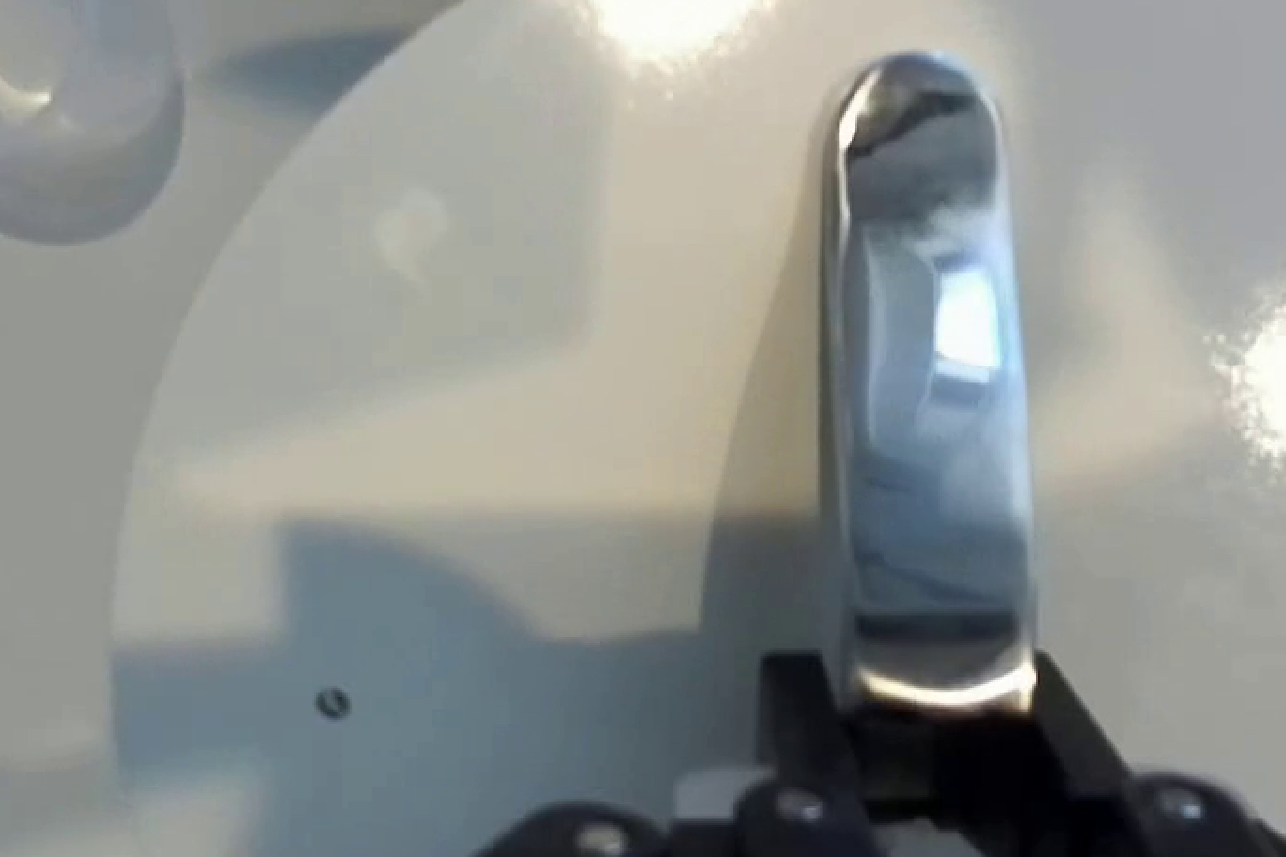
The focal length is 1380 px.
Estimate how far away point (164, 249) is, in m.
0.360
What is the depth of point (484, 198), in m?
0.171
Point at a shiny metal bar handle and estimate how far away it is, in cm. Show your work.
Pixel: (931, 482)
Edges: (908, 55), (940, 714)
Apparent size = √((940 - 908)² + (714 - 55)²) = 660 px
Actual size ≈ 7.8 cm
Distance = focal length × actual size / apparent size = 1380 × 7.8 / 660 = 16.3 cm
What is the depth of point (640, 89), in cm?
16.8
